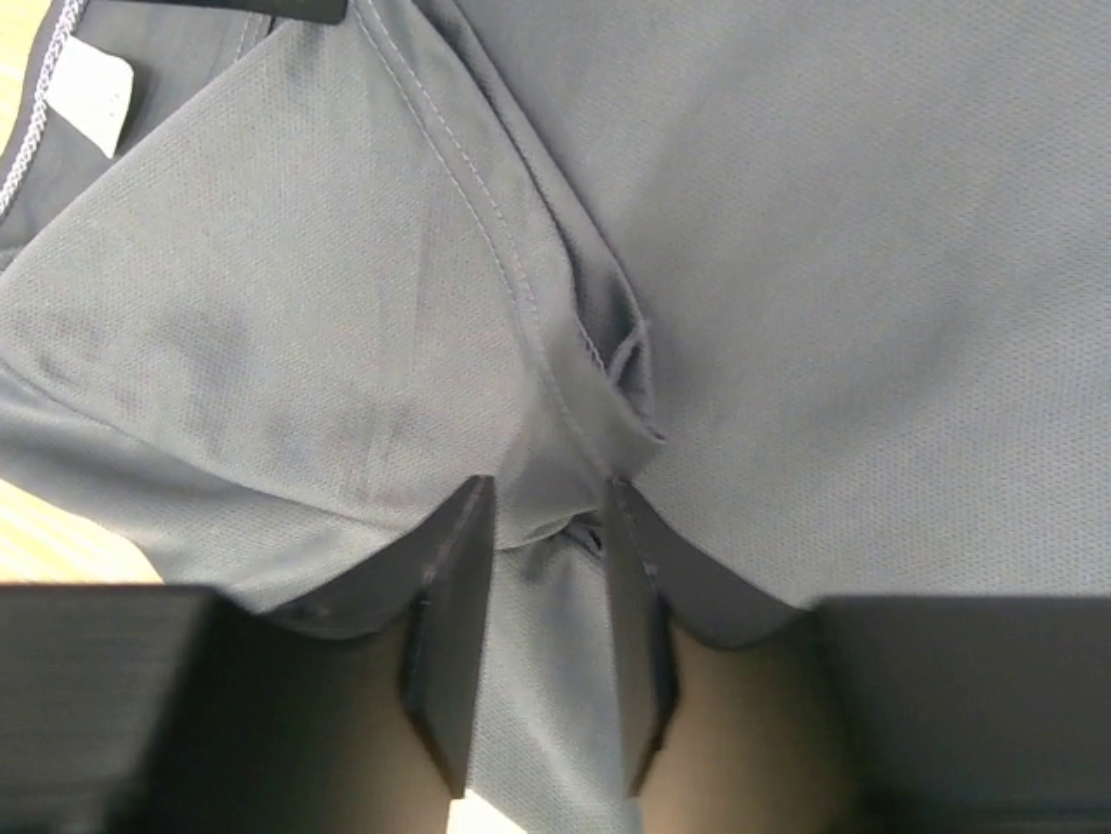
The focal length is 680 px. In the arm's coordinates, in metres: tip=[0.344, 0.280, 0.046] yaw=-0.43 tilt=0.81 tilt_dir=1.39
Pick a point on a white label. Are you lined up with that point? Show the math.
White label: pixel (91, 86)
Going straight down, the gripper lands at: (565, 482)
Gap right in the image ≈ -0.138 m
Gap up in the image ≈ 0.106 m
Image right, in the arm's axes = (cos(yaw), sin(yaw)) = (cos(-0.43), sin(-0.43)) = (0.909, -0.417)
Image up, in the arm's axes = (-sin(yaw), cos(yaw)) = (0.417, 0.909)
Move = gap right × image right + gap up × image up = -0.138 × (0.909, -0.417) + 0.106 × (0.417, 0.909) = (-0.081, 0.154) m
Target = tip + move = (0.344, 0.280) + (-0.081, 0.154) = (0.263, 0.434) m
Distance to move = √((-0.081)² + 0.154²) = 0.174 m
Lined up (within 0.02 m)? 0.174 ≥ 0.02, so no
